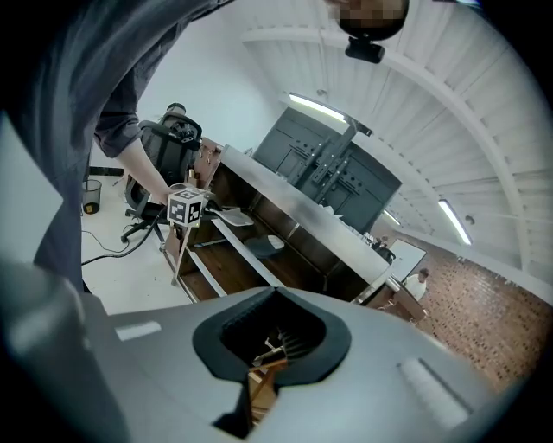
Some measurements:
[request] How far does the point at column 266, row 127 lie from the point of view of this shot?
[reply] Approximately 277.9 centimetres.
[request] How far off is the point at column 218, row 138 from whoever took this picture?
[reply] Approximately 208.1 centimetres.
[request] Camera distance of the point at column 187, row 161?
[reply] Approximately 73.7 centimetres.
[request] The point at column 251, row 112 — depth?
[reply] Approximately 221.0 centimetres.
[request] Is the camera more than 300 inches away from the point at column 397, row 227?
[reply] No.
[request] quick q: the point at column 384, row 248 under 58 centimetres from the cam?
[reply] No.
